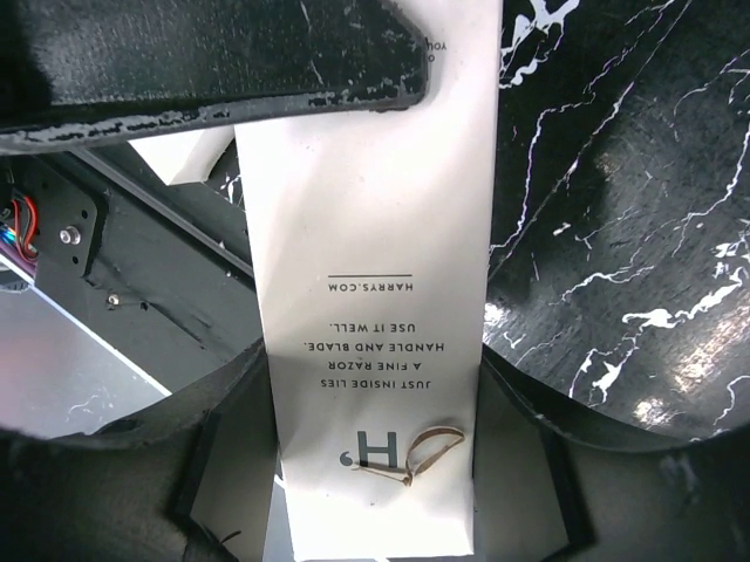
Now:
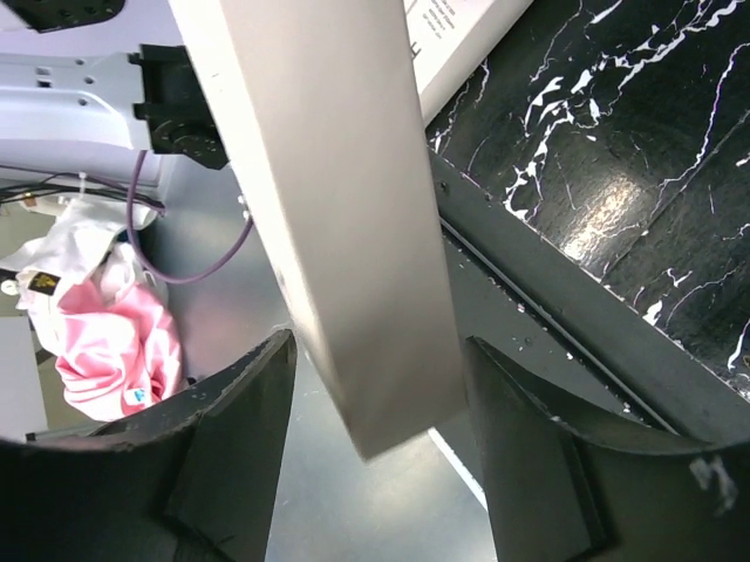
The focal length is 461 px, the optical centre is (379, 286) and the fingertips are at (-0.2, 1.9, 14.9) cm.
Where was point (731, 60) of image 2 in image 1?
[539, 125]
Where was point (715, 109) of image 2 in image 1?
[529, 176]
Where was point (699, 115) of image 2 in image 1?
[515, 179]
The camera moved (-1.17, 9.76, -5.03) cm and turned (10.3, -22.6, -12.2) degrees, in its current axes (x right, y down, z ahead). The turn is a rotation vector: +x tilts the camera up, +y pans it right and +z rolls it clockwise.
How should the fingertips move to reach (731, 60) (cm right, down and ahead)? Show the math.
Same point in image 1: (539, 125)
Lens distortion: small
Without the rotation = (539, 125) rotated by (-10.3, 22.6, 12.2) degrees = (807, 250)
Disparity in y = 250 - 60 = 190 px
Pixels from centre = 250 - 286 = -36 px
Depth = (focal length · move down - pixels from centre · move ahead) / disparity = (461 · 9.76 - (-36) · (-5.03)) / 190 = (4499.36 - 181.08) / 190 = 4318.28 / 190 = 22.7 cm
Right of the camera ≈ 17.6 cm
Down from the camera ≈ -11.3 cm
Offset = (right, down, depth) - fingertips = (17.6, -11.3, 22.7) - (-0.2, 1.9, 14.9) = (17.8, -13.2, 7.8) cm
Between the fingers? no
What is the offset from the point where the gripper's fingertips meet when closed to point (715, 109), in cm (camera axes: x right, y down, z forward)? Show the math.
Same point in image 1: (529, 176)
Lens distortion: small
Without the rotation = (529, 176) rotated by (-10.3, 22.6, 12.2) degrees = (784, 309)
Disparity in y = 309 - 109 = 200 px
Pixels from centre = 309 - 286 = 23 px
Depth = (focal length · move down - pixels from centre · move ahead) / disparity = (461 · 9.76 - 23 · (-5.03)) / 200 = (4499.36 - (-115.69)) / 200 = 4615.05 / 200 = 23.1 cm
Right of the camera ≈ 17.1 cm
Down from the camera ≈ -9.0 cm
Offset = (right, down, depth) - fingertips = (17.1, -9.0, 23.1) - (-0.2, 1.9, 14.9) = (17.3, -10.9, 8.2) cm
Between the fingers? no
